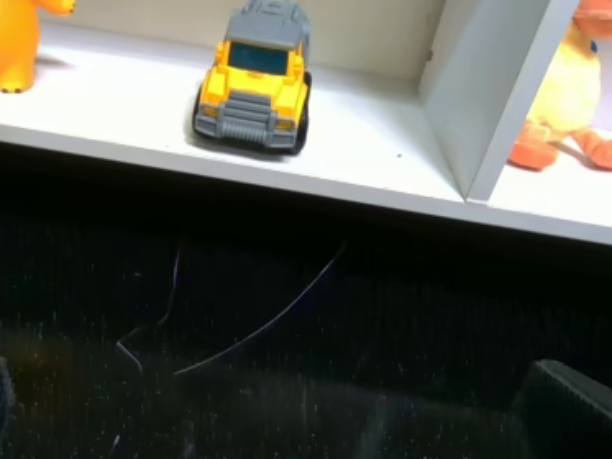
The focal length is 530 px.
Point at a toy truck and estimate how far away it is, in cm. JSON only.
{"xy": [253, 97], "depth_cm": 27.8}
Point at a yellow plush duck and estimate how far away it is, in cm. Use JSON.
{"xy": [560, 117], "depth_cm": 33.3}
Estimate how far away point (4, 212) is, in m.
0.39
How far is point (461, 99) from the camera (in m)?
0.33
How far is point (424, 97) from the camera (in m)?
0.40
